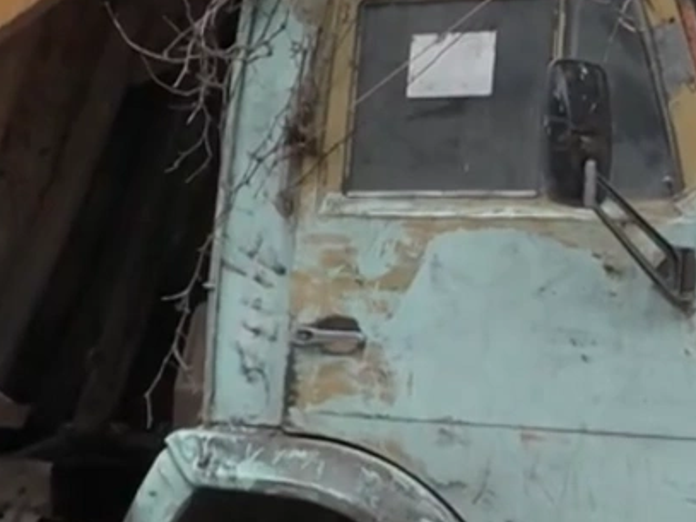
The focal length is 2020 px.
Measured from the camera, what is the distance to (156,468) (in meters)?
4.56

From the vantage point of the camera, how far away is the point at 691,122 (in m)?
4.16

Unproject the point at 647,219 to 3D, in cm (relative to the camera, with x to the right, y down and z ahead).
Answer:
(60, -8, 412)

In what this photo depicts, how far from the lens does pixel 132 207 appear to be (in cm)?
574

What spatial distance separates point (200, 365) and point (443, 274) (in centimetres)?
76

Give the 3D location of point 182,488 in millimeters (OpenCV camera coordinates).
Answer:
(-369, 506, 4488)

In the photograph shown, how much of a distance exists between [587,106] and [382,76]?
1.94ft

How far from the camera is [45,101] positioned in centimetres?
543

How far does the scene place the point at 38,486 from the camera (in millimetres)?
5450

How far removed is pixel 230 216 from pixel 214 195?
2.79 feet

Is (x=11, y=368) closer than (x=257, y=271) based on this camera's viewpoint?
No

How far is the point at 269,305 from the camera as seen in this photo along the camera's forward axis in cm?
449

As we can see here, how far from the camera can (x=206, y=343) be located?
4.66 m

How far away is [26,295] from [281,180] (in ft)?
4.61

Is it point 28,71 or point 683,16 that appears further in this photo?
point 28,71

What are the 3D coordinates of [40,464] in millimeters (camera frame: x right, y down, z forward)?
(-842, 558, 5489)

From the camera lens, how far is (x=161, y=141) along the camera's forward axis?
5640mm

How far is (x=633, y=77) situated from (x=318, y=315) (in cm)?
84

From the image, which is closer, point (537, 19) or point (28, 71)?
point (537, 19)

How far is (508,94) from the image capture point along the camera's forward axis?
4.32m

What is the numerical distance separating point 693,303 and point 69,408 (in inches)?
91.3
